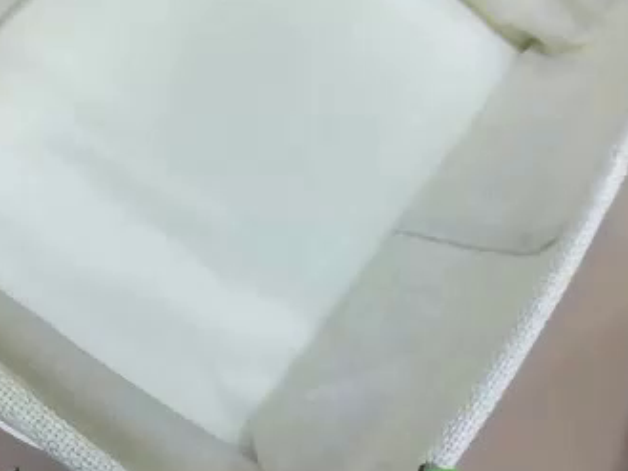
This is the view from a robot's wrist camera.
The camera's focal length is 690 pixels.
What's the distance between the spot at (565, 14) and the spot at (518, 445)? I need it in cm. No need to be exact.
20
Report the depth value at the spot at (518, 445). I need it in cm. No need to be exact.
29
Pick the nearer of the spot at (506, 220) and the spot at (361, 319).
spot at (506, 220)
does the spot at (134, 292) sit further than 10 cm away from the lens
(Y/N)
Y
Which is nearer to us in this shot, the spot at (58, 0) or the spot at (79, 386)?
spot at (79, 386)
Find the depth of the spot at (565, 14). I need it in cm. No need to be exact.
30
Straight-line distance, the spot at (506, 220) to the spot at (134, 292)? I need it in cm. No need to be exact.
14
